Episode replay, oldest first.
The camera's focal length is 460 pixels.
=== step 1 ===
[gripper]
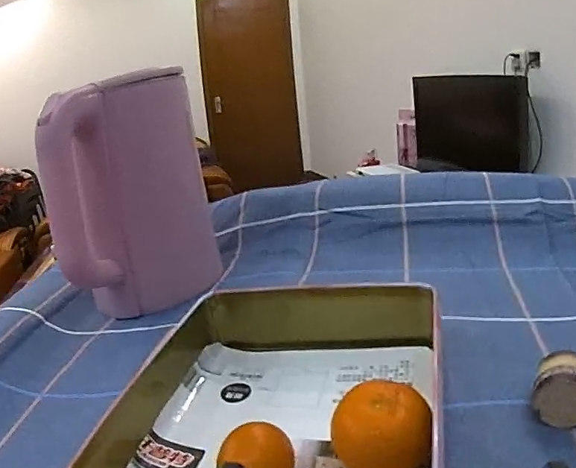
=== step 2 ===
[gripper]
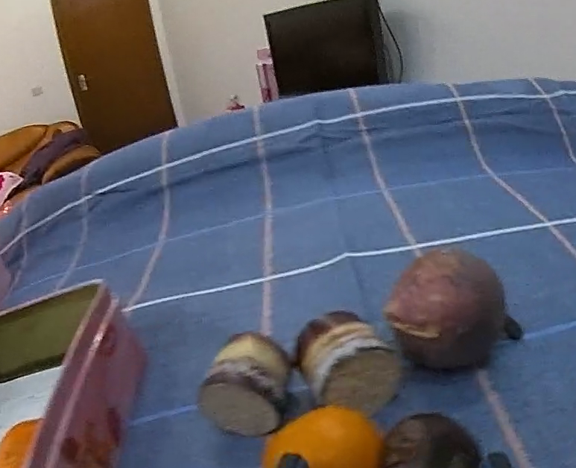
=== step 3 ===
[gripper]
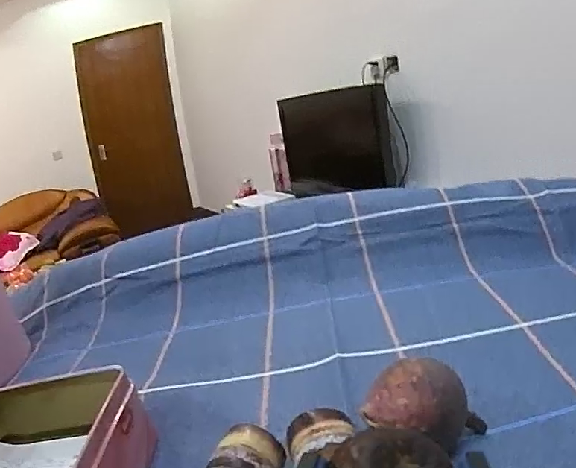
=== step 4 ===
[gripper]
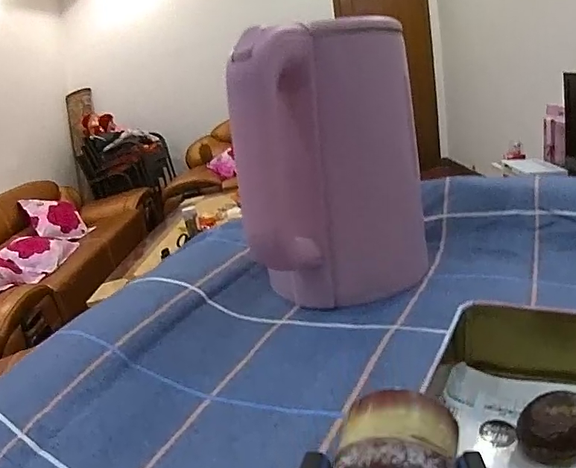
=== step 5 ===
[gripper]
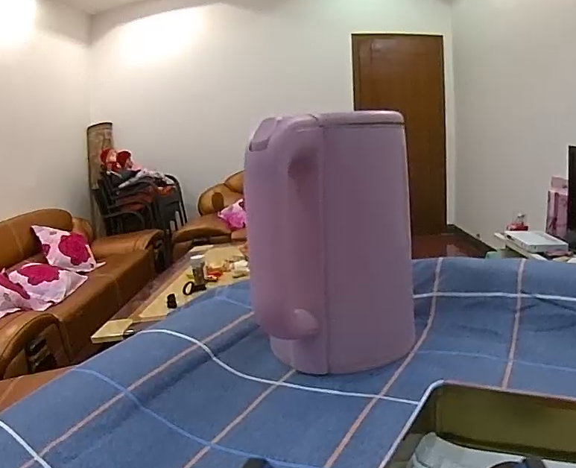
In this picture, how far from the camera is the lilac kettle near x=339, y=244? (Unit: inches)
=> 13.9 inches
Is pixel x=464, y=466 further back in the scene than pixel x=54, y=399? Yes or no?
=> No
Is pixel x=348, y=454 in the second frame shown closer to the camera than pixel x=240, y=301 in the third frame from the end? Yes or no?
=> Yes
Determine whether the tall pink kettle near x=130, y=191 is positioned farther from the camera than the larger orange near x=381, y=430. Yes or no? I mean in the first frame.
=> Yes
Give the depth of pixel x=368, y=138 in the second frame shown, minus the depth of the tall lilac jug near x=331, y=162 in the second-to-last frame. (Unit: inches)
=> 2.6 inches
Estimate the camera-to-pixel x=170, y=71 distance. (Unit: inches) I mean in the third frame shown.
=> 168.5 inches
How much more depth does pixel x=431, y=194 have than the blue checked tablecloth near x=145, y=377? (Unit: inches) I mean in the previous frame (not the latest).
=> 6.4 inches
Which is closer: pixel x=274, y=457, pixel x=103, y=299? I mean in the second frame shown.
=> Pixel x=274, y=457
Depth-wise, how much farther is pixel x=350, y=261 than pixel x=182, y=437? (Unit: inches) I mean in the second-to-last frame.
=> 4.1 inches
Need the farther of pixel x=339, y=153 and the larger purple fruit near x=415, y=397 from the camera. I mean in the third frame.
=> Pixel x=339, y=153
